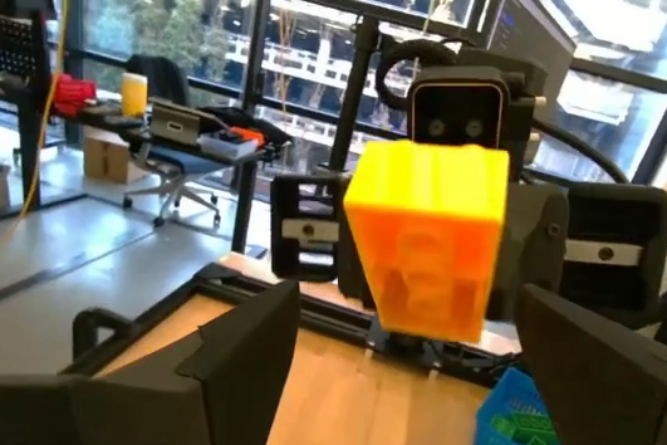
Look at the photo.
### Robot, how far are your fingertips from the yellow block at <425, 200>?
3.3 centimeters

